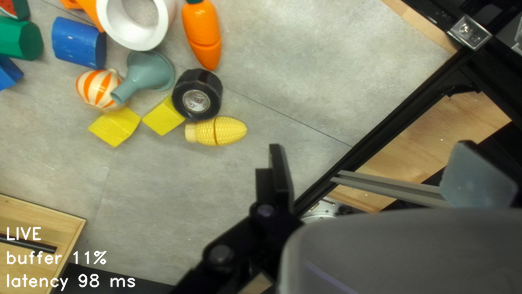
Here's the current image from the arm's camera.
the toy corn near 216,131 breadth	4 cm.
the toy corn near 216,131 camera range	37 cm.
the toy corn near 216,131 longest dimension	8 cm.
